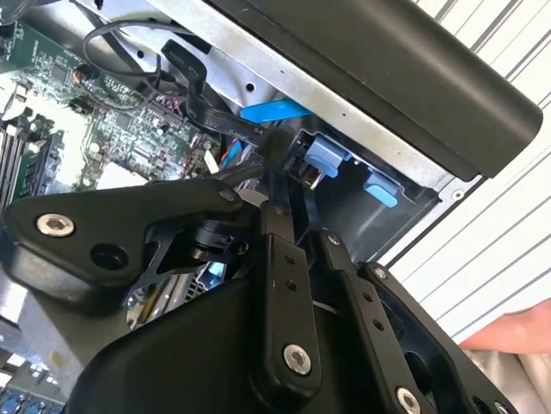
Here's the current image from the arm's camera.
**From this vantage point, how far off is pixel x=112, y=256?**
About 7.2 cm

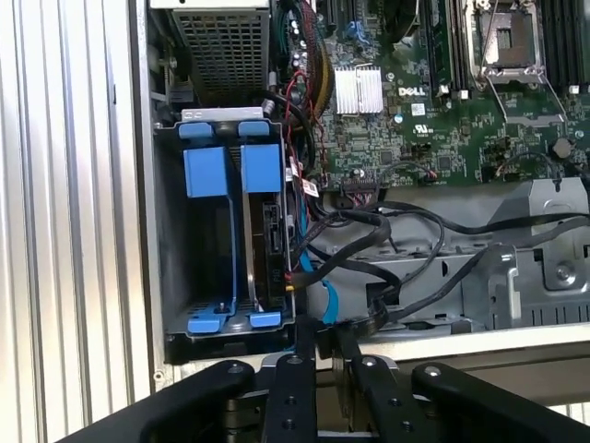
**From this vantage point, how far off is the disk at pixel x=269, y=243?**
About 20.4 cm

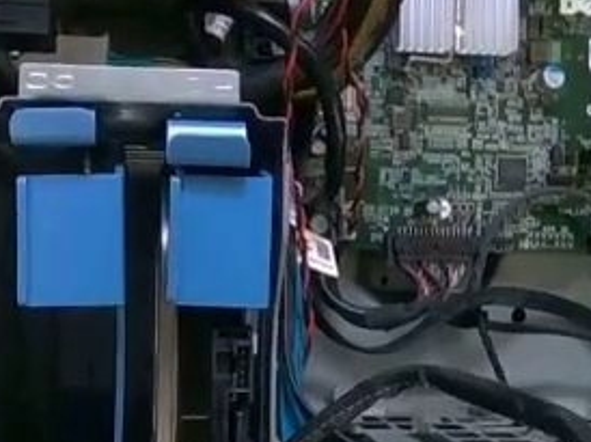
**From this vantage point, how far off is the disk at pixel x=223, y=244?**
About 17.1 cm

